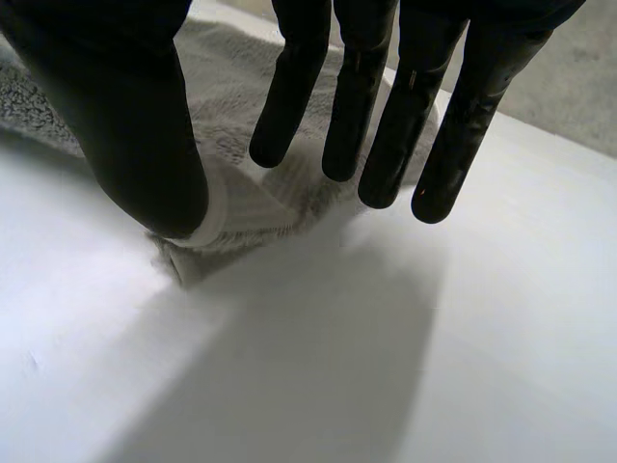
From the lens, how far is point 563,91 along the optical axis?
0.547 metres

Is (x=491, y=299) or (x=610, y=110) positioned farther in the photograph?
(x=610, y=110)

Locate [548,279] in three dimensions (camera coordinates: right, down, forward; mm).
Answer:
(141, 29, 218)

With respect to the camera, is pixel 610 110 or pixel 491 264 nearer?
pixel 491 264

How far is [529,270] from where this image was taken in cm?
22.0

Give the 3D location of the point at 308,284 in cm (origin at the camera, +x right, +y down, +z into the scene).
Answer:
(0.1, 2.5, 17.0)

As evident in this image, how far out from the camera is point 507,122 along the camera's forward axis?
549 mm

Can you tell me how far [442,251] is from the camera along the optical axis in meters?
0.214

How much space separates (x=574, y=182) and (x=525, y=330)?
27.4 centimetres

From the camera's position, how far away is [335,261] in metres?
0.186

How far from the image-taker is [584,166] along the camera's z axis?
0.453 metres

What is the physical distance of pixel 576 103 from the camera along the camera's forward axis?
1.793ft

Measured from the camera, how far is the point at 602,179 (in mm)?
423

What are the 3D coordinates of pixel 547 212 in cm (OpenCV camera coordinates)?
(18.9, -1.2, 29.4)

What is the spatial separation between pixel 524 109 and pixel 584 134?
0.299 ft

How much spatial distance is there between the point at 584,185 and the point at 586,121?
0.237 meters

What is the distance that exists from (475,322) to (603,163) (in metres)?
0.472

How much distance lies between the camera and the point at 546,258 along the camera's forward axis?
0.234 m

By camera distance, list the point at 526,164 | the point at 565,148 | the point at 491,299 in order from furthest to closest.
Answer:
the point at 565,148 → the point at 526,164 → the point at 491,299

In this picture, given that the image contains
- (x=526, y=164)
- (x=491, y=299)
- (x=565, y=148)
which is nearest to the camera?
(x=491, y=299)

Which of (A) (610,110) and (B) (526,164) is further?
(A) (610,110)

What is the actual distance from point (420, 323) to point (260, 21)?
66.8cm

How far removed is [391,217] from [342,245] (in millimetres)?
49
